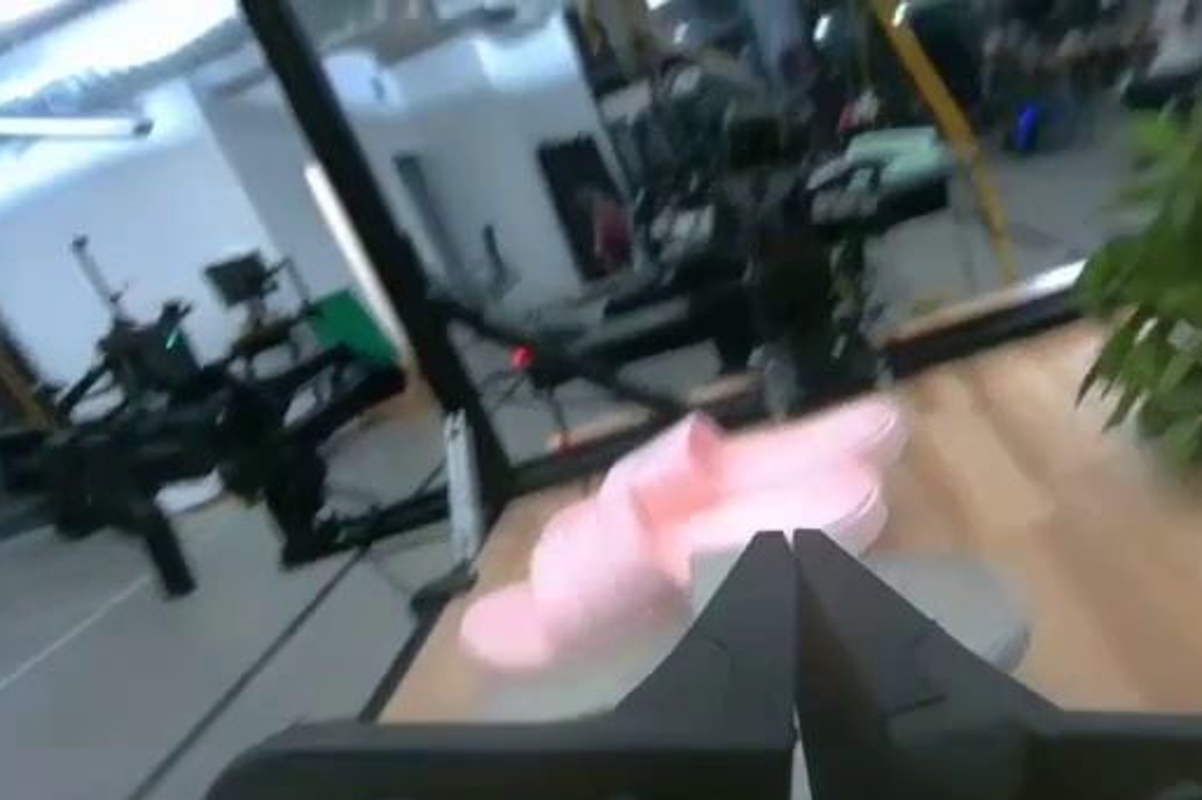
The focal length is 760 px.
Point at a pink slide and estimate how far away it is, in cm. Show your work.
Location: (705, 490)
Endpoints: (531, 573), (904, 436)
Apparent size = √((904 - 531)² + (573 - 436)²) = 397 px
Real size ≈ 24.6 cm
Depth = focal length · real size / apparent size = 760 · 24.6 / 397 = 47.1 cm
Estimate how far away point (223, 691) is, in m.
2.532
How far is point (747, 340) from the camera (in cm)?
114.8
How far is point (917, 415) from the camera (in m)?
0.674
